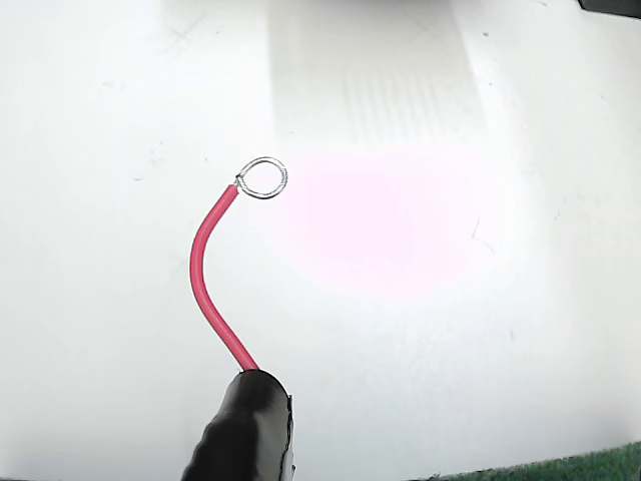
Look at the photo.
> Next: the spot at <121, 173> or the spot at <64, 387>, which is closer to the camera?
The spot at <64, 387>
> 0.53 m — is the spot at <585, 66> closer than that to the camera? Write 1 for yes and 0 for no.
1
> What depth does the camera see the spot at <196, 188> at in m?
0.269 m
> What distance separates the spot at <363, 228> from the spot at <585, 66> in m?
0.143 m
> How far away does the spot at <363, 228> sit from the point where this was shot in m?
0.264 m
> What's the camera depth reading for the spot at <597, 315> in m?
0.251 m
